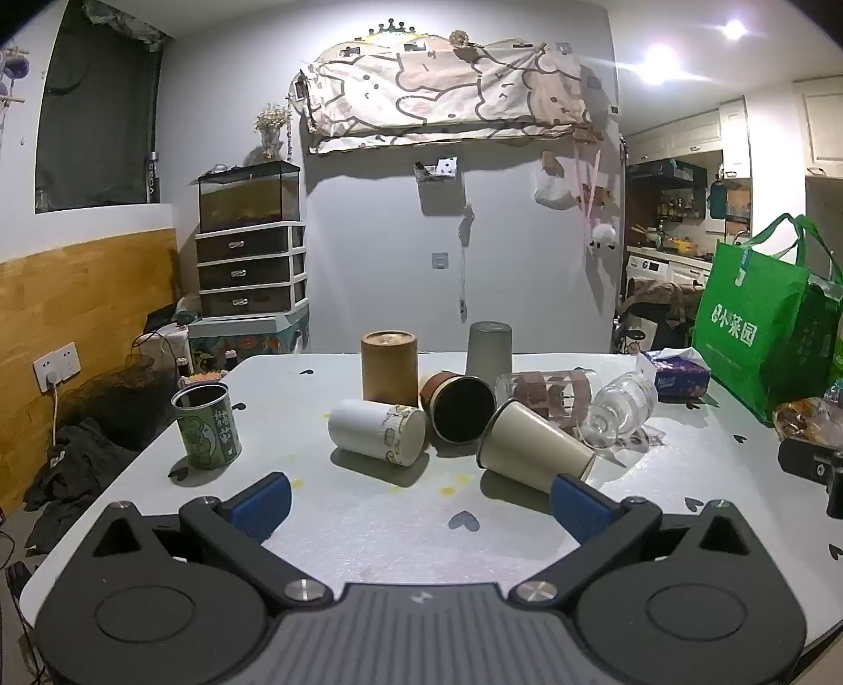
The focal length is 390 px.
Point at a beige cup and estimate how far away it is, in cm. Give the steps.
Location: (535, 447)
Edge pixels: (520, 483), (551, 424)
Apparent span = sqrt((551 - 520)^2 + (483 - 424)^2) = 67 px
True span: about 6.3 cm
Distance from the camera = focal length * true span / apparent span = 390 * 6.3 / 67 = 36.7 cm
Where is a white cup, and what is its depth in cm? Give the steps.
Location: (376, 431)
Edge pixels: (327, 426), (424, 438)
Apparent span = sqrt((424 - 327)^2 + (438 - 426)^2) = 98 px
True span: about 10.6 cm
Distance from the camera = focal length * true span / apparent span = 390 * 10.6 / 98 = 42.2 cm
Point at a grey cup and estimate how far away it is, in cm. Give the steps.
Location: (489, 349)
Edge pixels: (467, 352), (511, 357)
Apparent span = sqrt((511 - 467)^2 + (357 - 352)^2) = 44 px
True span: about 6.2 cm
Distance from the camera = focal length * true span / apparent span = 390 * 6.2 / 44 = 55.0 cm
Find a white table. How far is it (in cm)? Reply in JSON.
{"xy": [368, 526], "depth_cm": 33.2}
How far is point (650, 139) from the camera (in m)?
2.246
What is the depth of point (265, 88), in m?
1.002
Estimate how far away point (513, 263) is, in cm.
124.6
